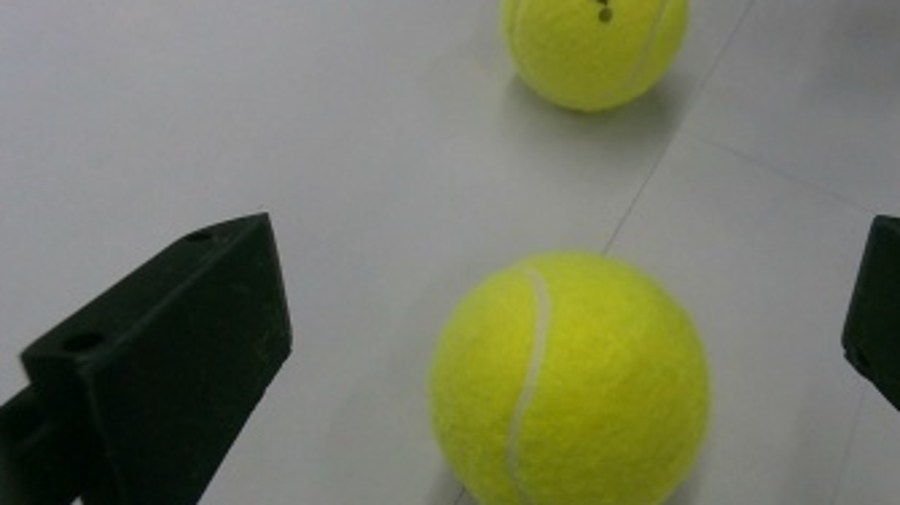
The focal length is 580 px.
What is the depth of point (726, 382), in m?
0.179
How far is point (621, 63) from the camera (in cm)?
19.2
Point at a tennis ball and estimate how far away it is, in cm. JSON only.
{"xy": [570, 401], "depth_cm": 11.1}
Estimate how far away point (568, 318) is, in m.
0.117
